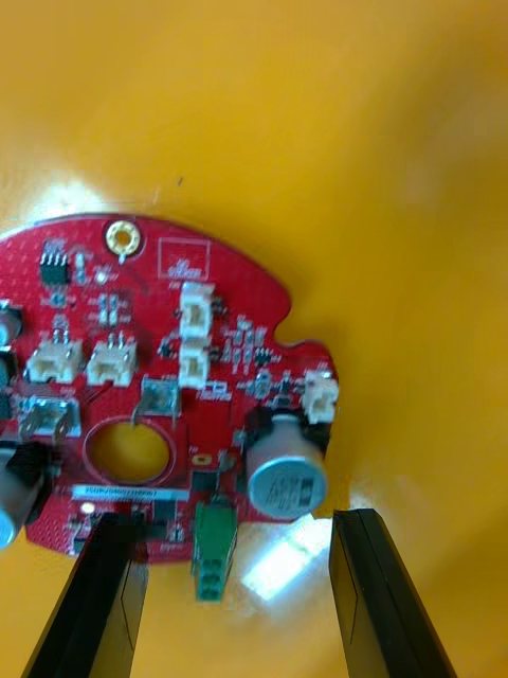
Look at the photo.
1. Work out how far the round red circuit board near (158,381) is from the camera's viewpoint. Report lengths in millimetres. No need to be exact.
88
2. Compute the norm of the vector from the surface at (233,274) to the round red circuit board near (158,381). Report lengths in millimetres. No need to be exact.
28
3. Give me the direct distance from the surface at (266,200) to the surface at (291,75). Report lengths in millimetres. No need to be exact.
25
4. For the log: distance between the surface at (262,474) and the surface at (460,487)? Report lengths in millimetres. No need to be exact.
65
